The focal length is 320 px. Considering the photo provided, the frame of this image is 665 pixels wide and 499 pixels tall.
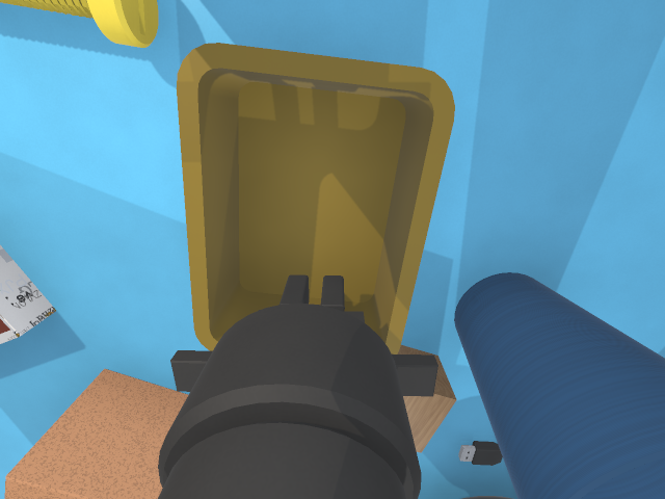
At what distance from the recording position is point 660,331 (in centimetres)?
20.3

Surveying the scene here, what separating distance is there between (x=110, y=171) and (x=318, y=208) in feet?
0.364

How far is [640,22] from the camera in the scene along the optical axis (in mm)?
140

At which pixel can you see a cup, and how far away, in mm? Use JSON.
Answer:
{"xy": [564, 393], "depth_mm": 107}

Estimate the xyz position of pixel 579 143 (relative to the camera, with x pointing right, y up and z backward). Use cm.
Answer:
(12.3, 5.3, -16.0)

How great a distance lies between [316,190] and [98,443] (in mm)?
188

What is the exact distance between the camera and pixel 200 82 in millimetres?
107

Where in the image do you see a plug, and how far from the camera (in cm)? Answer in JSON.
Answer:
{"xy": [481, 453], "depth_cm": 23.8}

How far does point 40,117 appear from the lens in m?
0.159

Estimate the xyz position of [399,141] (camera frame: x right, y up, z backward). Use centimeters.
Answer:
(3.3, 5.3, -15.8)

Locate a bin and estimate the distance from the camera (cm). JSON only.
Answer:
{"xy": [307, 180], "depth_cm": 16.6}

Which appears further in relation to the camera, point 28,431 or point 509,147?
point 28,431

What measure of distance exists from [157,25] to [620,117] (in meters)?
0.220

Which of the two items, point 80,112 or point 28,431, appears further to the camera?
point 28,431

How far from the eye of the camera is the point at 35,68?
0.493 ft

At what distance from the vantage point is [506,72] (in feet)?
0.486

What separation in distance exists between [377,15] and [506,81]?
0.067 metres

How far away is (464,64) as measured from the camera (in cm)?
14.7

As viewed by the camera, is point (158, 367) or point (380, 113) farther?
point (158, 367)

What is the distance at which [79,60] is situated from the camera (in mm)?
149
